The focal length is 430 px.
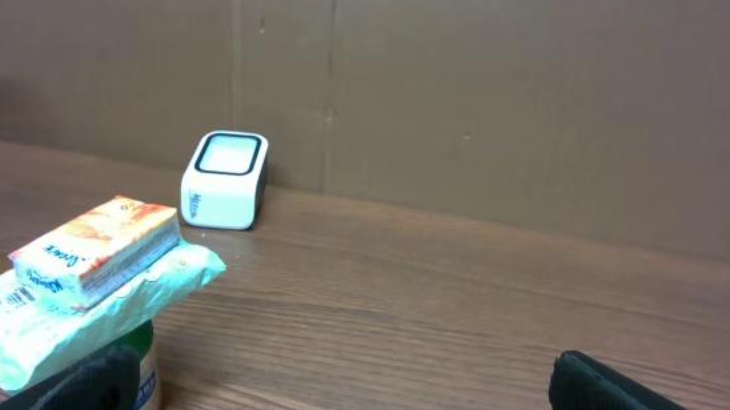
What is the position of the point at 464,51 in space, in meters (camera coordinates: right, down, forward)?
(0.122, -0.189, 0.540)

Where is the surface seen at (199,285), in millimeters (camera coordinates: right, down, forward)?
(-104, 51, 265)

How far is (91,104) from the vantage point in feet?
2.224

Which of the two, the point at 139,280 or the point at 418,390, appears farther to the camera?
the point at 418,390

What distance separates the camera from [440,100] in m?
0.567

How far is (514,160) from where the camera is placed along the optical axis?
576 mm

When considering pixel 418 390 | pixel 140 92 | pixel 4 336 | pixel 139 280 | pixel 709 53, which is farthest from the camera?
pixel 140 92

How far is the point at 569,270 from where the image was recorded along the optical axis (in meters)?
0.507

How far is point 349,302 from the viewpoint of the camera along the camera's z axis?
0.411 meters

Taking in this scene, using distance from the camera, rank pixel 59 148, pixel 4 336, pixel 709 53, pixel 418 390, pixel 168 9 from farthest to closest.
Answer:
pixel 59 148 > pixel 168 9 > pixel 709 53 > pixel 418 390 > pixel 4 336

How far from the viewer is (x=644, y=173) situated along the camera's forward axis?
551mm

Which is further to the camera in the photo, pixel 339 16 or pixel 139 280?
pixel 339 16

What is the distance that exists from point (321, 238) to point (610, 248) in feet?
1.233

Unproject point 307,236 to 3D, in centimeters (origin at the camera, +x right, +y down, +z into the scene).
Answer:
(-7.0, 3.8, 52.1)

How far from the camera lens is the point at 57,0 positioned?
62.5 centimetres

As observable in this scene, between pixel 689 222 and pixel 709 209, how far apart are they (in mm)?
26

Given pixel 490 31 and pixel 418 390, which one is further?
pixel 490 31

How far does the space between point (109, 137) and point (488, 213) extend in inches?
24.01

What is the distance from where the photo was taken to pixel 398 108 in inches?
22.89

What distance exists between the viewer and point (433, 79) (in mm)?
559

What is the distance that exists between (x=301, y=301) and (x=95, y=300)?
0.692ft

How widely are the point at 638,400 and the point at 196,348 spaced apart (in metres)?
0.330

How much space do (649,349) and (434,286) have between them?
0.197 m
